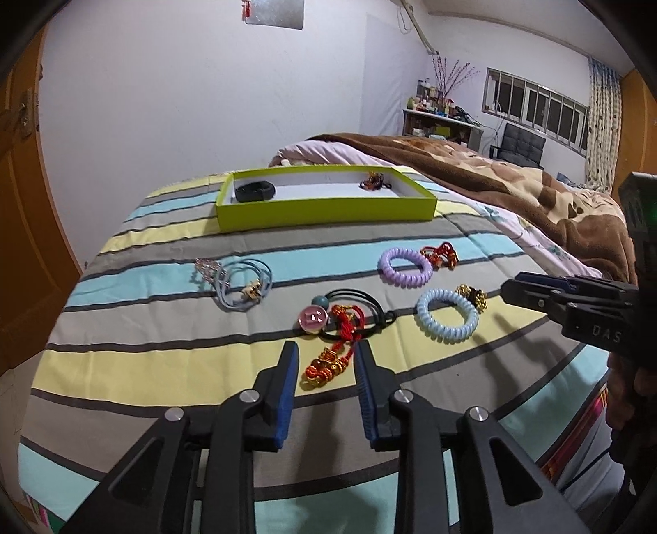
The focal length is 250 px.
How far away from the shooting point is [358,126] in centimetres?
170.0

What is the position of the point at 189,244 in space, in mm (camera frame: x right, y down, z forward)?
(-150, -42, 251)

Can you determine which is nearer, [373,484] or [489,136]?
[373,484]

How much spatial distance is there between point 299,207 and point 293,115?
1.401 metres

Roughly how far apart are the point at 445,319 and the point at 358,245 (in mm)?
119

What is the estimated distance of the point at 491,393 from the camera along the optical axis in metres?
0.129

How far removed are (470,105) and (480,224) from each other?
2526mm

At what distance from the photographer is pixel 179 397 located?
12.4cm

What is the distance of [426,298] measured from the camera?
192 mm

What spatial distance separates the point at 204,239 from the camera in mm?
259

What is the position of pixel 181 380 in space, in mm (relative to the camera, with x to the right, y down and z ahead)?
(-91, 62, 133)

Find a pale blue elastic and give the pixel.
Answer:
(244, 286)

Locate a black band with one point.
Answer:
(255, 191)

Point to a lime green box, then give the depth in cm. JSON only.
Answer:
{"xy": [324, 210], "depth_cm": 27.7}

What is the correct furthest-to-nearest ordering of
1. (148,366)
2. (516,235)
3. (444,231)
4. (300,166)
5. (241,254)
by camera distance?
(516,235) → (300,166) → (444,231) → (241,254) → (148,366)

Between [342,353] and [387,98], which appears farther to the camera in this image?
[387,98]

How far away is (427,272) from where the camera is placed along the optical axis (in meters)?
0.217

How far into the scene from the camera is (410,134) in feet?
6.866

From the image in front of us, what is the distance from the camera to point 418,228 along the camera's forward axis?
29.7 centimetres

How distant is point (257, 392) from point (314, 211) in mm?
229
